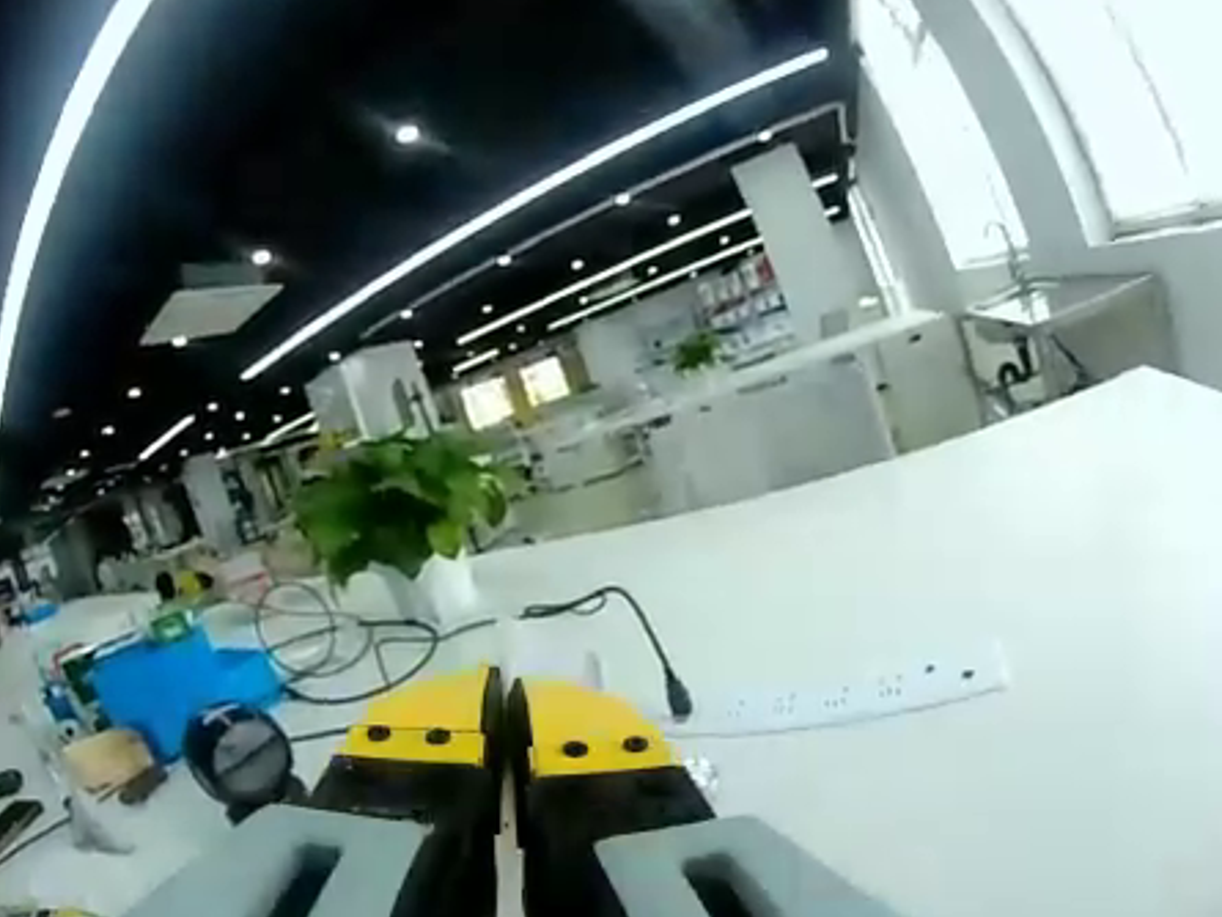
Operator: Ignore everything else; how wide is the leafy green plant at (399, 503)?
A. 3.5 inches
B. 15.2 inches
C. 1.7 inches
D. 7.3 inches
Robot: D
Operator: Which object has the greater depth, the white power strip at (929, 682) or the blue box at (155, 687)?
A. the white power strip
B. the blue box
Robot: B
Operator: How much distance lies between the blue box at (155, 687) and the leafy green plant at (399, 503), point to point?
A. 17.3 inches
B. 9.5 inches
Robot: A
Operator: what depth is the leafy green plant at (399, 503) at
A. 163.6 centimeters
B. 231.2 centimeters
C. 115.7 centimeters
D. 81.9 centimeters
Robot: D
